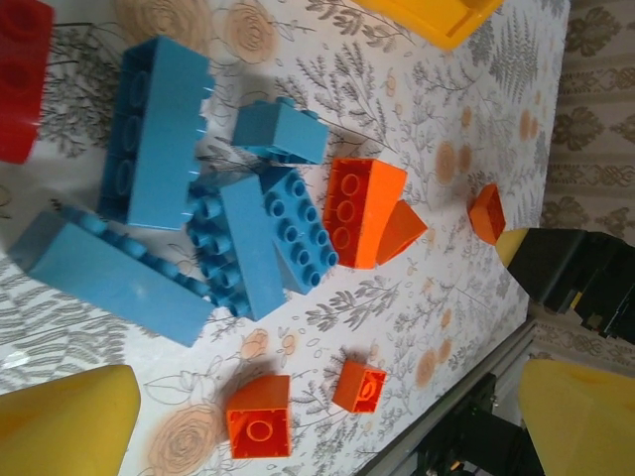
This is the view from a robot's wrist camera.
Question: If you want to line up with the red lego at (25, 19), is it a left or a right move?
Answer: left

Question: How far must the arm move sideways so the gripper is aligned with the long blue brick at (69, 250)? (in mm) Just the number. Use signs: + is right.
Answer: -77

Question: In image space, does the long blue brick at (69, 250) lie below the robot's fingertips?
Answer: No.

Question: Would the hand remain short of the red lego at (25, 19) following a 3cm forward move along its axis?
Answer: Yes.

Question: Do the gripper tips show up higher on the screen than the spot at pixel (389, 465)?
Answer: Yes.

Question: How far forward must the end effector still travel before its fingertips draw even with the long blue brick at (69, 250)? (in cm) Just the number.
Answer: 3.3

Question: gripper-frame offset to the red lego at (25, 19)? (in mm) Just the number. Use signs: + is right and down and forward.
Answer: (-85, -80, 55)

